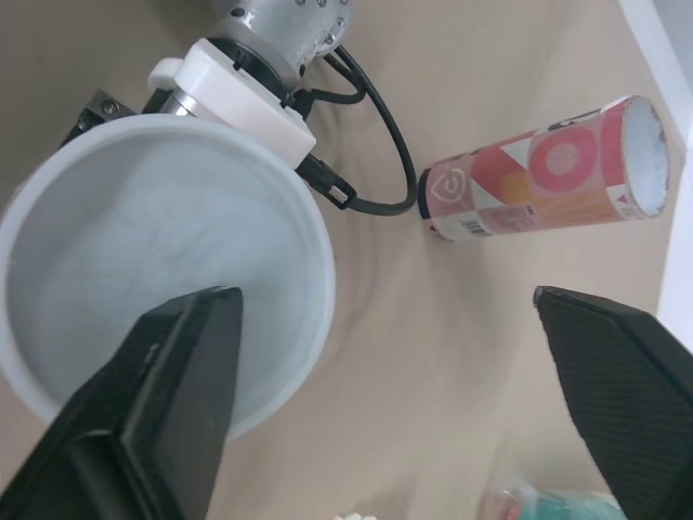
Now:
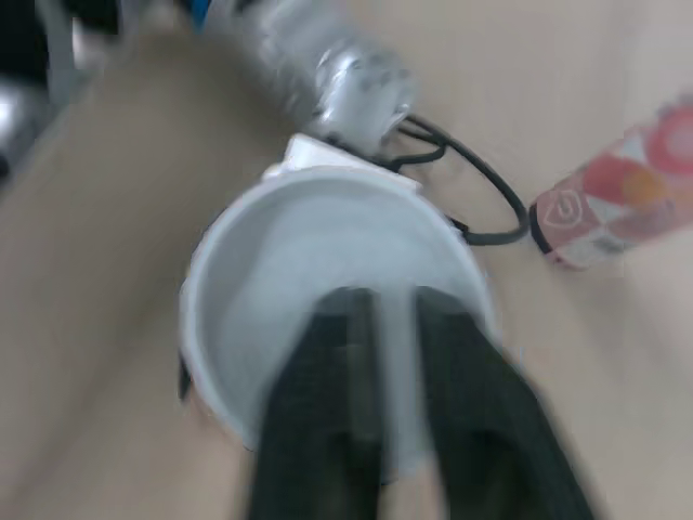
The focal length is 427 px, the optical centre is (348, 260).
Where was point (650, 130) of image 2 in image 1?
[539, 140]
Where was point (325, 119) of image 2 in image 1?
[248, 24]
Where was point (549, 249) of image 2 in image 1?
[428, 216]
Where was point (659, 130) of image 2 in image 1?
[544, 143]
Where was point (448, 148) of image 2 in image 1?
[366, 95]
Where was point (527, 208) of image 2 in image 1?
[420, 176]
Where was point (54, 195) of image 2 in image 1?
out of view
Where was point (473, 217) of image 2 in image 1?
[371, 168]
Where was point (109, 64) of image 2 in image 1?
out of view
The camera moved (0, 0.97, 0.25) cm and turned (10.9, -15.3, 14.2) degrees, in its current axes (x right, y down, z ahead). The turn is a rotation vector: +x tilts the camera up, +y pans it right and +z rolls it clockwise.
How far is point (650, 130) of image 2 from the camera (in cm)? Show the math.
Same point in image 1: (539, 140)
Lens distortion: small
Corrected for the turn = (539, 140) rotated by (-10.9, 15.3, -14.2) degrees = (651, 149)
Shift in y = 149 − 130 = 19 px
Pixels from centre = 149 − 260 = -111 px
Depth = (focal length × move down − pixels from centre × move ahead) / shift = (427 × 0.97 − (-111) × 0.25) / 19 = (414.19 − (-27.75)) / 19 = 441.94 / 19 = 23.3 cm
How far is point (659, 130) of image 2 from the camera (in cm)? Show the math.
Same point in image 1: (544, 143)
Lens distortion: small
Corrected for the turn = (544, 143) rotated by (-10.9, 15.3, -14.2) degrees = (658, 150)
Shift in y = 150 − 130 = 20 px
Pixels from centre = 150 − 260 = -110 px
Depth = (focal length × move down − pixels from centre × move ahead) / shift = (427 × 0.97 − (-110) × 0.25) / 20 = (414.19 − (-27.5)) / 20 = 441.69 / 20 = 22.1 cm
